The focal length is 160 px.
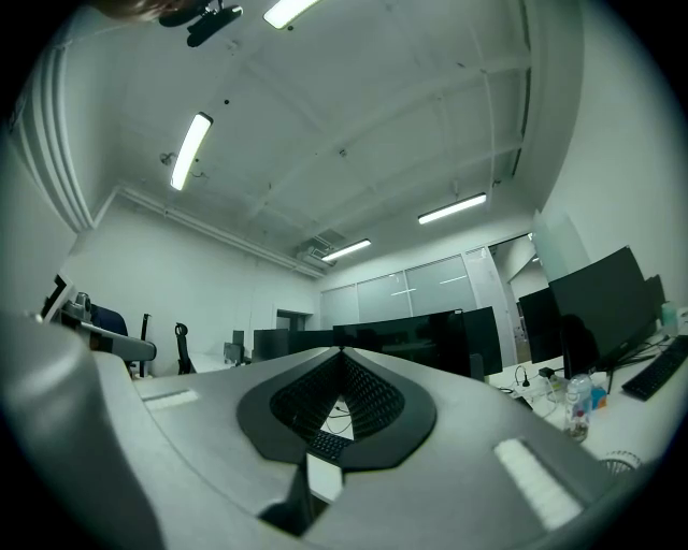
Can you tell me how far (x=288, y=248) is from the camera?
4099 mm

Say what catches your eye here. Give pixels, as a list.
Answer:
- keyboard [319, 440]

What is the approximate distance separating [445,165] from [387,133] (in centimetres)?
109.5

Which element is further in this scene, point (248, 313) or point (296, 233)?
point (296, 233)

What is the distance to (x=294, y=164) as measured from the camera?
204.6 centimetres

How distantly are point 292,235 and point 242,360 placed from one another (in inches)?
114.38

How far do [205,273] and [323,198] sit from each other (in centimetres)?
256.5

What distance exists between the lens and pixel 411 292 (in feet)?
9.844

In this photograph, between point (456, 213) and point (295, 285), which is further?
point (295, 285)

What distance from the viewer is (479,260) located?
2405mm

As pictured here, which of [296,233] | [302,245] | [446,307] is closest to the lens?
[446,307]

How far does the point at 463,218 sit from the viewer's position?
8.959 feet

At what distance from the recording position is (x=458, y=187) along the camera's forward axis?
2640mm

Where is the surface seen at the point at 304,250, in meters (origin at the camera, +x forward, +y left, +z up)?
(4.301, 1.091, 0.524)

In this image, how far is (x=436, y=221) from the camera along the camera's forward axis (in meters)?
3.047

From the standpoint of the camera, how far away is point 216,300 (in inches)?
95.07

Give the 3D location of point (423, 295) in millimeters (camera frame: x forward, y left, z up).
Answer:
(2851, -1466, -487)

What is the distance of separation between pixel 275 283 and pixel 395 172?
334.9 centimetres
